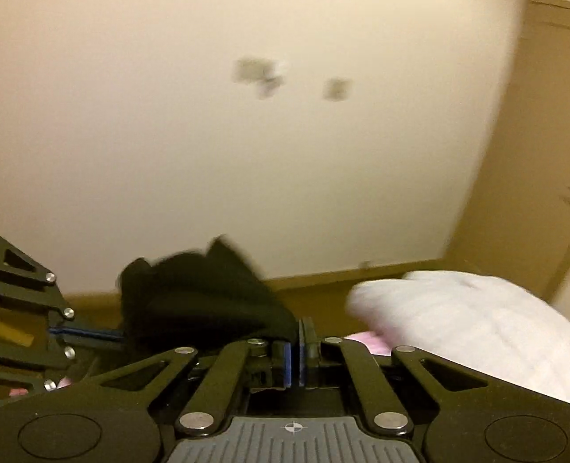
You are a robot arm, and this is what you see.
Give me the range from the camera to the point at (207, 79). Use m. Format: JSON
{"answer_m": 1.05}
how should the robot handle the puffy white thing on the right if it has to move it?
it looks soft, so pinch a fold of it gently and lift slowly so it doesn't snag.
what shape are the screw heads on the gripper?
the screw heads are round.
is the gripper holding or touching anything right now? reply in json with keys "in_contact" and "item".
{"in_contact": true, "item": "black cloth"}
